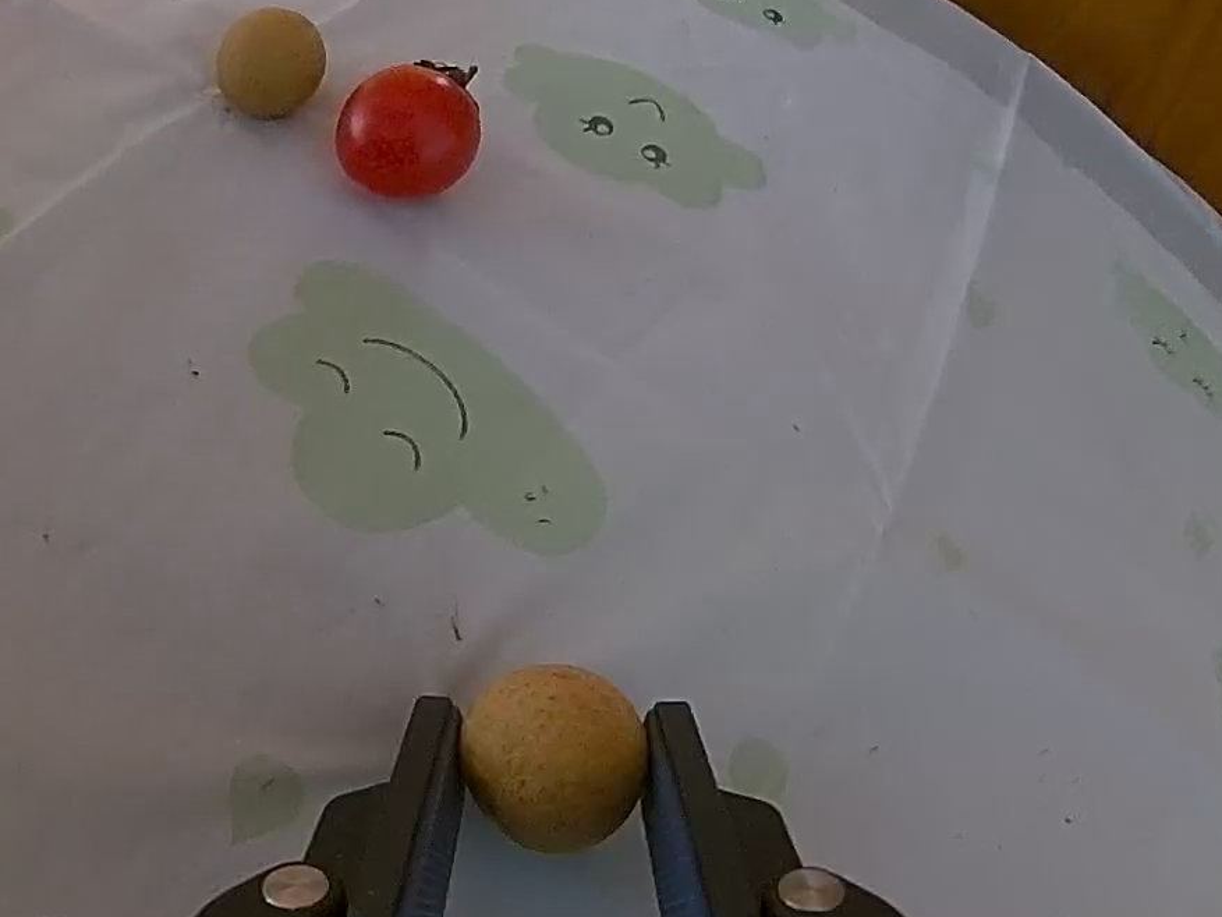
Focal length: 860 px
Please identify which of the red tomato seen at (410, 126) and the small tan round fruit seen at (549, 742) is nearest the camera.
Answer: The small tan round fruit.
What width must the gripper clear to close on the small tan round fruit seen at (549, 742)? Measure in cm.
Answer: 2.5 centimeters.
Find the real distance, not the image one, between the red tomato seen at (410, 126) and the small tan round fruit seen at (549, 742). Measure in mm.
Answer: 113 millimeters.
